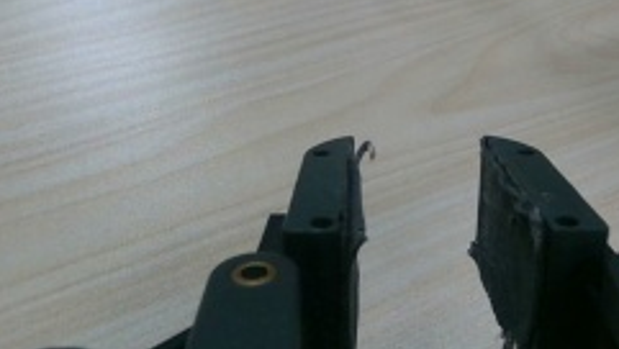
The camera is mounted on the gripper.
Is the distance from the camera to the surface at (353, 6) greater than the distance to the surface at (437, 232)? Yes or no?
Yes
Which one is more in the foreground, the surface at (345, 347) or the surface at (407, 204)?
The surface at (345, 347)
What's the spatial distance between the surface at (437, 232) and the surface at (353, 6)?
Roughly 11.5 centimeters
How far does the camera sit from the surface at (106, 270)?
Roughly 14.3 centimeters
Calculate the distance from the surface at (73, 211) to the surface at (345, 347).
Roughly 10.3 centimeters
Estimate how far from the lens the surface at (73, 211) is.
Roughly 15.6 centimeters
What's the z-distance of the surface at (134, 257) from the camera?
Roughly 14.6 centimeters
